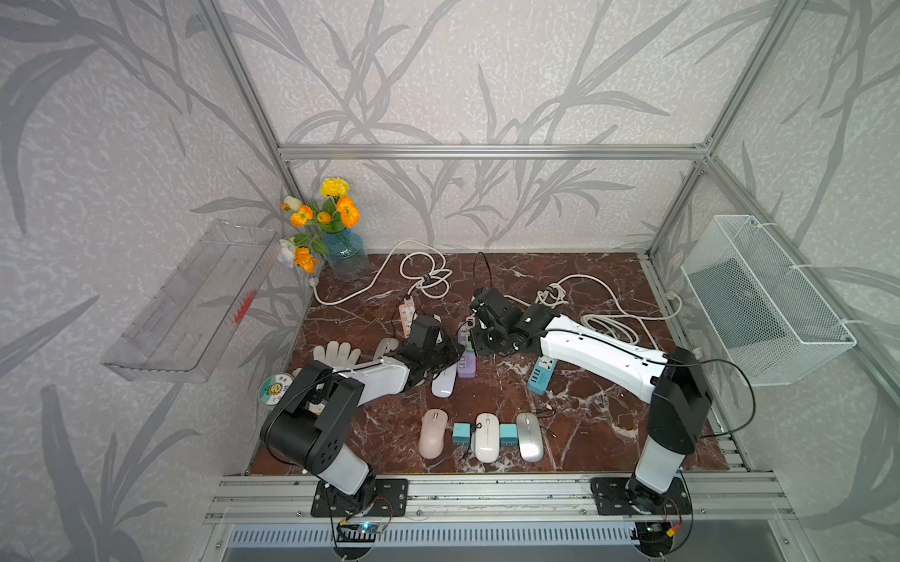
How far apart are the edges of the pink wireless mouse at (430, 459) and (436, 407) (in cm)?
11.2
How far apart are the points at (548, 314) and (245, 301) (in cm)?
60.2
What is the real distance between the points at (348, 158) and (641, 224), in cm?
97.3
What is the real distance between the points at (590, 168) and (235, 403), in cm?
113.6
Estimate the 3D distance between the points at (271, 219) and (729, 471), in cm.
132.8
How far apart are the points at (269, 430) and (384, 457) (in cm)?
41.2
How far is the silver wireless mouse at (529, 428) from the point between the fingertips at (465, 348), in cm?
25.5
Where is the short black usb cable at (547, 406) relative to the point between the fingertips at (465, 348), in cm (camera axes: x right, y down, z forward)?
21.3, 14.0, -4.6
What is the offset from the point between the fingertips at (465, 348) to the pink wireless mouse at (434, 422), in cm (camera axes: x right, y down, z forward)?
-7.2, 15.8, -10.2
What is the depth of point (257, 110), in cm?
85.4
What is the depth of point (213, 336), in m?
0.59
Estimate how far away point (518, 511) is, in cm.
74.2
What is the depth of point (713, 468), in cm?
79.5
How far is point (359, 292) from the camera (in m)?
1.12
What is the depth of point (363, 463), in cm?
64.4
